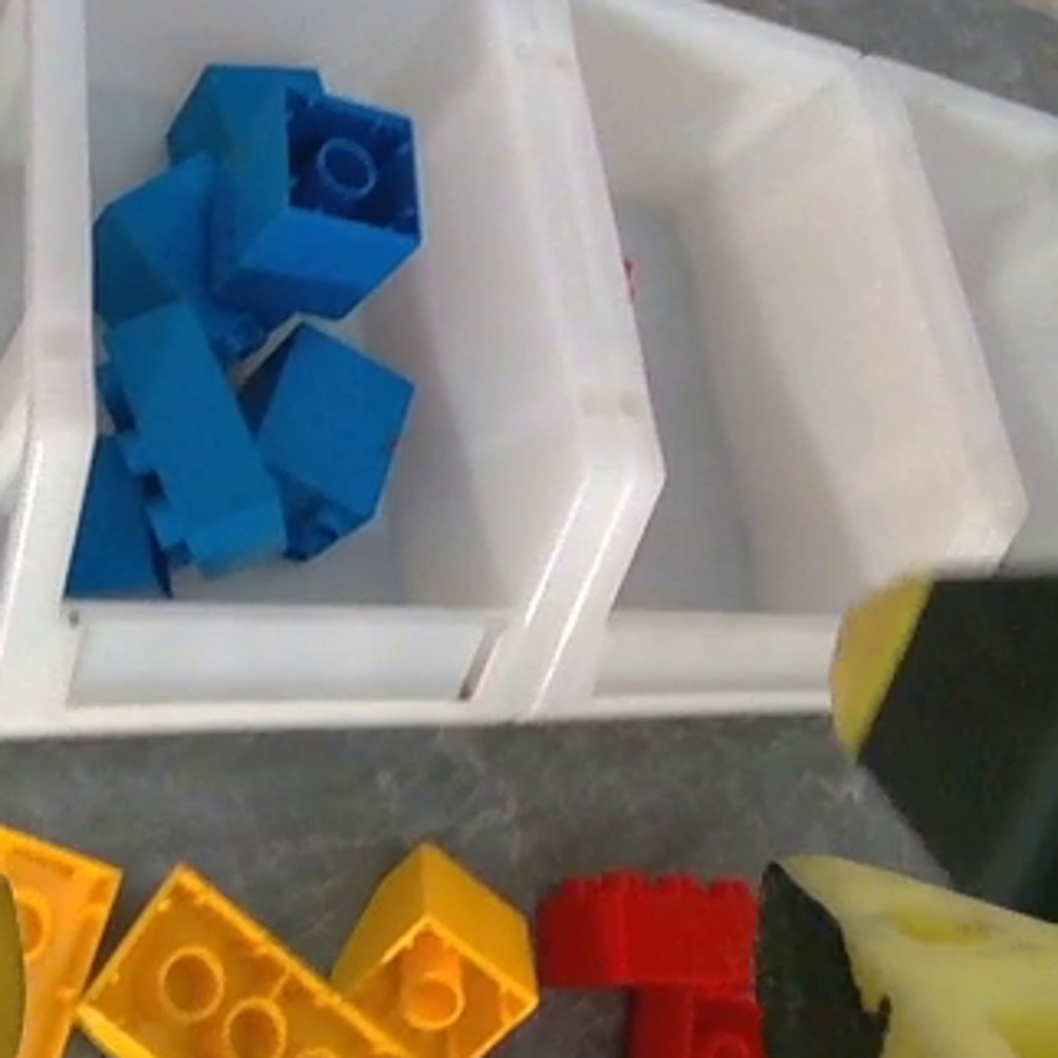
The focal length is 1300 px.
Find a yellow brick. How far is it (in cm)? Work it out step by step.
Pixel: (435, 967)
Endpoints: (375, 895), (501, 1033)
Span in pixels = sqrt((501 - 375)**2 + (1033 - 895)**2) = 187 px
Real span ~ 3.8 cm
Depth = focal length * real span / span in pixels = 1300 * 3.8 / 187 = 26.4 cm
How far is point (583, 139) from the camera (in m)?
0.298
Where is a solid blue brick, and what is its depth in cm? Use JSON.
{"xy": [326, 409], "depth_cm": 29.2}
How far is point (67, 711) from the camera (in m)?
0.240
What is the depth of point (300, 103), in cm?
26.7
